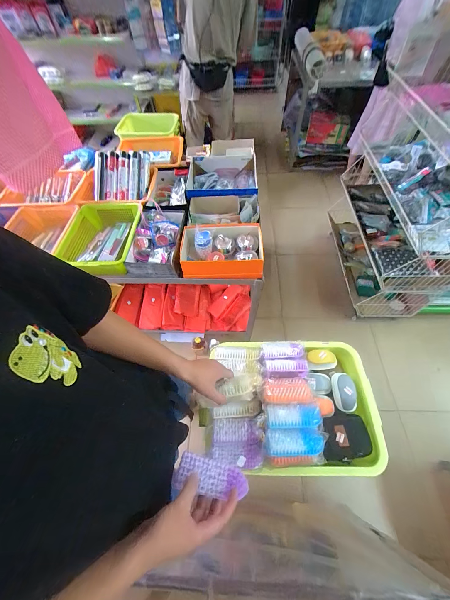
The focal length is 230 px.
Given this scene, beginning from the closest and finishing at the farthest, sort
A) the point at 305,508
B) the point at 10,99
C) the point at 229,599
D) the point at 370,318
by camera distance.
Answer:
the point at 229,599 → the point at 10,99 → the point at 305,508 → the point at 370,318

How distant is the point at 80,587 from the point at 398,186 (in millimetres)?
1814

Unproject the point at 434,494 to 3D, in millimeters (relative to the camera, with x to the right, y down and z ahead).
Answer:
(1048, 973, 1154)

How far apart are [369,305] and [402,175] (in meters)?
0.771

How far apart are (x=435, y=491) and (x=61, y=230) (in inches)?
89.05

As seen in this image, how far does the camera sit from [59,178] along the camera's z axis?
124.7 cm

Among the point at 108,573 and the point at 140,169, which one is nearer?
the point at 108,573

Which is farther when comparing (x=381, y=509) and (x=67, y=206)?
(x=381, y=509)

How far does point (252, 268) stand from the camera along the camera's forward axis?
35.47 inches

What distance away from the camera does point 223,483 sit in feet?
1.385

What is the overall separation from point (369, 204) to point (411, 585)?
6.373 feet

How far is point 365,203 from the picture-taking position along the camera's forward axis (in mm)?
1752

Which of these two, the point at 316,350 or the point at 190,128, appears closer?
the point at 316,350

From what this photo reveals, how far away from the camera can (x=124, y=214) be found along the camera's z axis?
3.477 feet

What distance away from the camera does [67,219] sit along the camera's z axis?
3.536 feet

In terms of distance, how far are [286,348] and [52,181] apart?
4.846 ft

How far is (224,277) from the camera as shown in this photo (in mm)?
963

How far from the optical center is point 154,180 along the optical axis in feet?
4.004

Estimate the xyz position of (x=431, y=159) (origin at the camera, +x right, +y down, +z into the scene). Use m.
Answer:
(1.199, -0.818, 1.340)

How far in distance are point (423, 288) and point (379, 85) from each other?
176.9 centimetres

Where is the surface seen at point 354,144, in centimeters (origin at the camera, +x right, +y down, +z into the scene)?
(119.8, -144.1, 213.8)

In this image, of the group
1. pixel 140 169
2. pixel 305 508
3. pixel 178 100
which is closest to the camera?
pixel 305 508

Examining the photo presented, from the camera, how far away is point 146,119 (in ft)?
7.109
